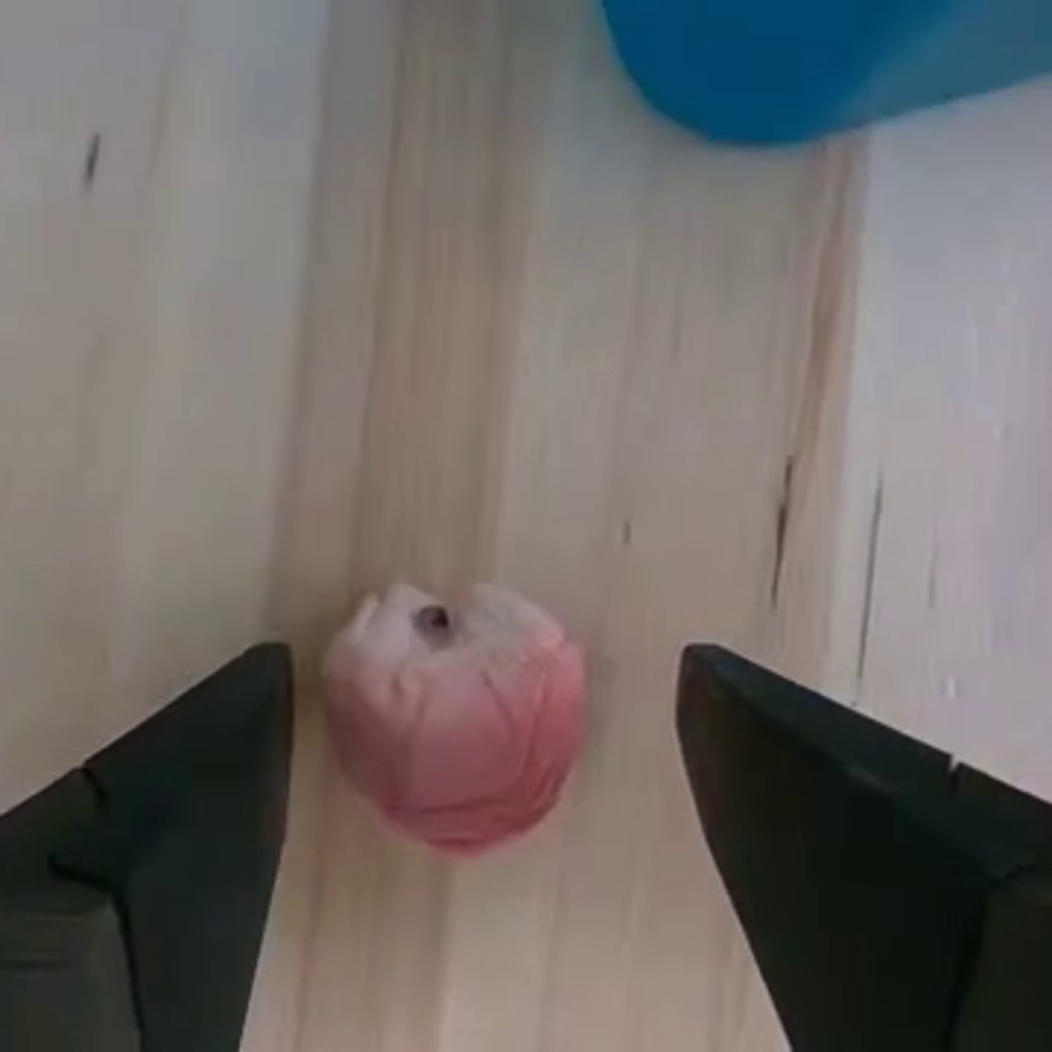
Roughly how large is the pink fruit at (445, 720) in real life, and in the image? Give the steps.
Real size ≈ 2.6 cm
Edge pixels: (328, 720), (585, 720)
Apparent size = 585 - 328 = 257 px
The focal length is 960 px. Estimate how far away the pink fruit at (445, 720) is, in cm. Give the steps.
Distance = focal length × real size / apparent size = 960 × 2.6 / 257 = 9.7 cm
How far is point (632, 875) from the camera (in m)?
0.116
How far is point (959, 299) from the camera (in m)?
0.124
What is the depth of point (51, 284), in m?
0.114
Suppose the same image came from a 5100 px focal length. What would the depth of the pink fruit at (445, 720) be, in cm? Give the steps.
Distance = focal length × real size / apparent size = 5100 × 2.6 / 257 = 51.6 cm
